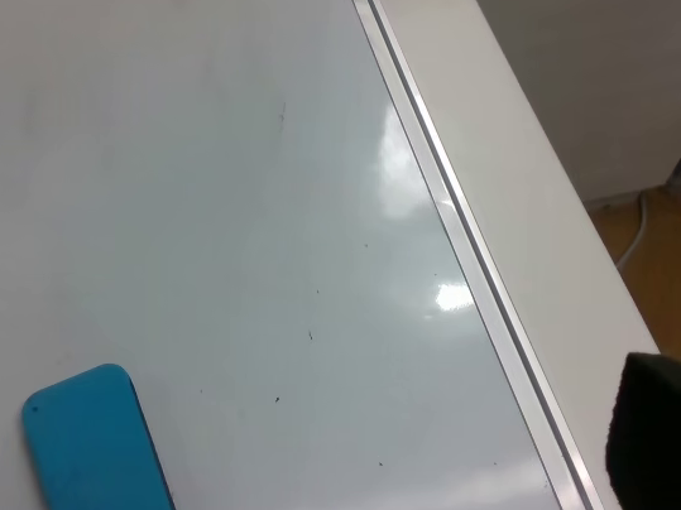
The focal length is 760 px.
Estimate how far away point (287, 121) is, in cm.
46.2
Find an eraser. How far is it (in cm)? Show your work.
Pixel: (101, 457)
Opposite edges: (41, 491), (155, 452)
Size in the image = sqrt((155 - 41)**2 + (491 - 452)**2) = 120 px
Real size ~ 5.2 cm
Distance = focal length * real size / size in the image = 760 * 5.2 / 120 = 32.9 cm
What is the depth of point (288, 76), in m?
0.485
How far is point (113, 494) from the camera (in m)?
0.333
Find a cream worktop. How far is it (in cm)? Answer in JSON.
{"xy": [517, 155], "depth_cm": 43.5}
